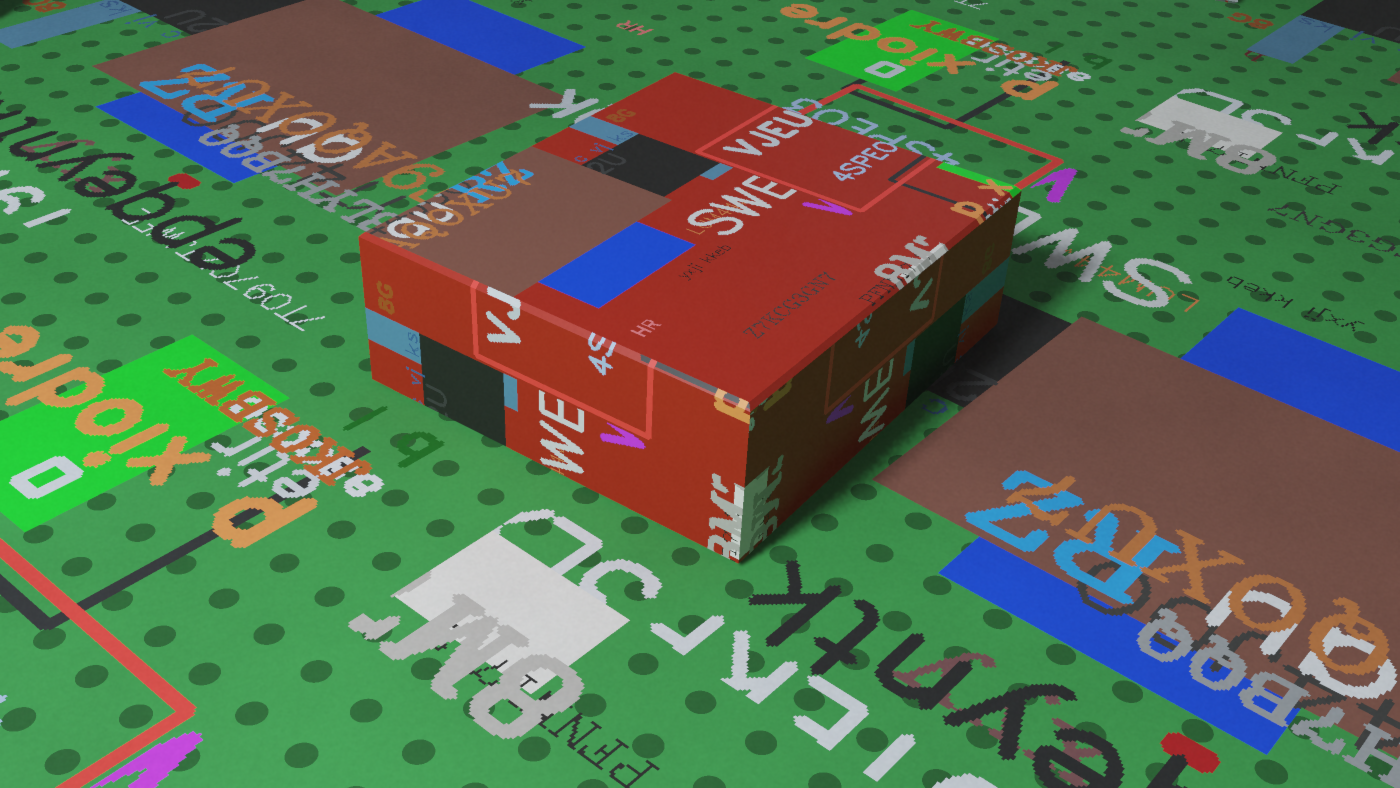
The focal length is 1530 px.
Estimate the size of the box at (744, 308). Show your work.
Actual size ≈ 8.1 cm
Endpoints: (476, 174), (918, 395)
Size in the image = √((918 - 476)² + (395 - 174)²) = 494 px
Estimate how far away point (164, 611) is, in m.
0.21
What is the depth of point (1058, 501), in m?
0.23
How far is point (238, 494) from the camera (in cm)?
22.7
